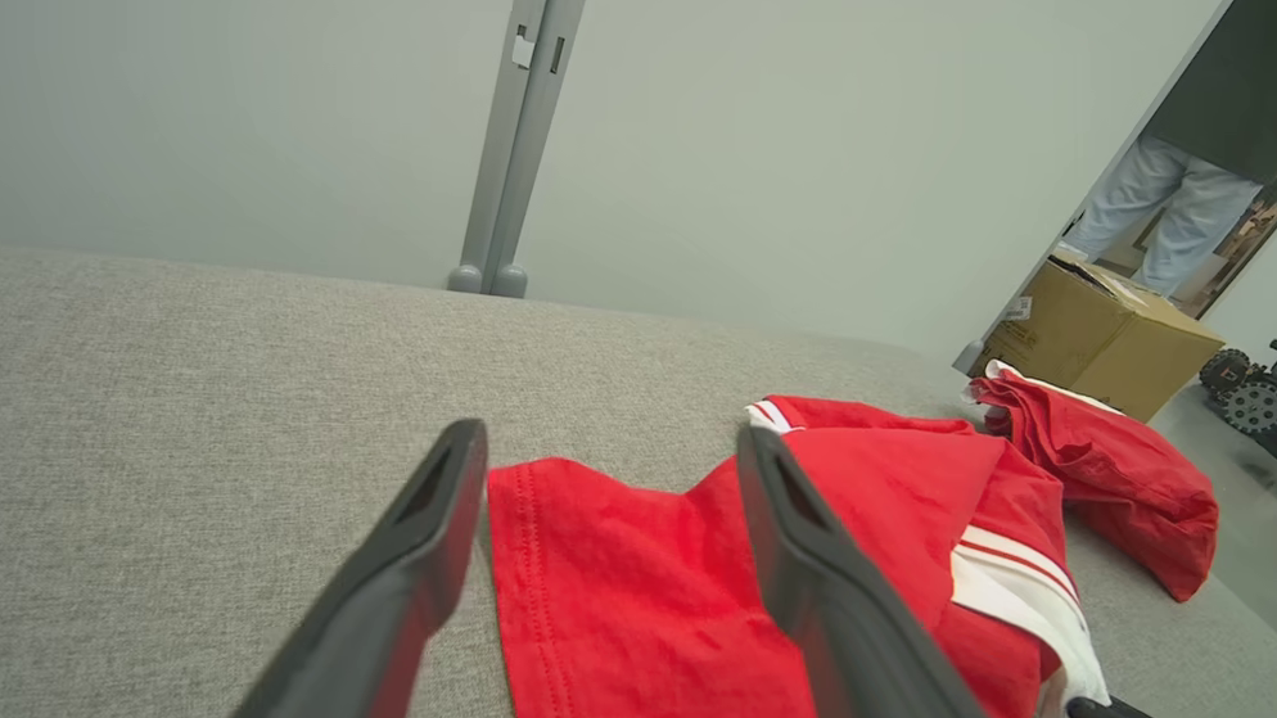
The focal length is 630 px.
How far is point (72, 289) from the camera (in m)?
0.284
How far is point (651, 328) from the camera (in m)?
0.441
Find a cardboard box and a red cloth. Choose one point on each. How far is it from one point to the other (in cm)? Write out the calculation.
Cardboard box: pixel (1091, 333), depth: about 101.0 cm
Red cloth: pixel (1137, 491), depth: about 36.0 cm
Offset across the image: about 54.2 cm
Depth offset = 101.0 - 36.0 = 65.0 cm
Straight-line distance = sqrt(offset across the image^2 + depth offset^2) = sqrt(54.2^2 + 65.0^2) = 84.6 cm
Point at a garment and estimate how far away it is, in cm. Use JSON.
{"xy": [658, 680], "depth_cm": 20.5}
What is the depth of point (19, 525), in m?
0.184
